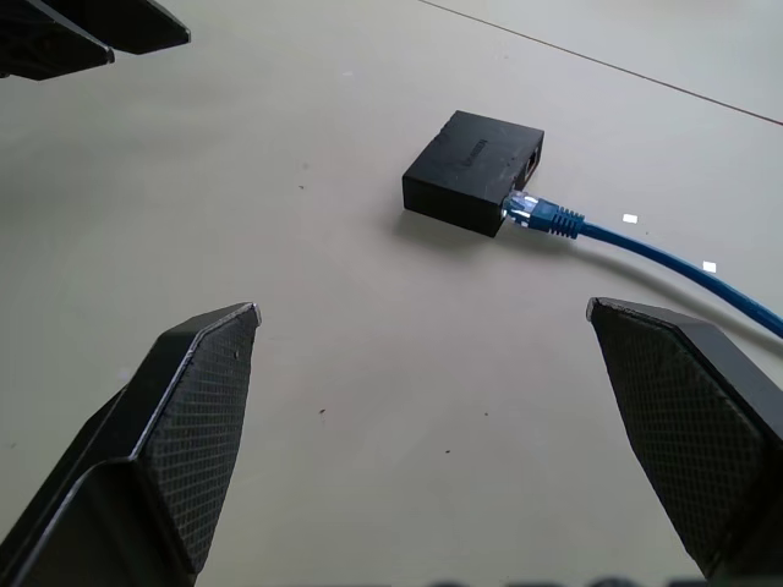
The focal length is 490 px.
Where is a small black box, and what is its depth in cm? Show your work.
Pixel: (482, 158)
Opposite edges: (421, 153), (522, 185)
Apparent size = √((522 - 421)² + (185 - 153)²) = 106 px
Real size ≈ 4.6 cm
Distance = focal length · real size / apparent size = 490 · 4.6 / 106 = 21.3 cm
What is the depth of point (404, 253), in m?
0.201
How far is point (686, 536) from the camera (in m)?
0.070
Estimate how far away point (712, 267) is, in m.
0.181
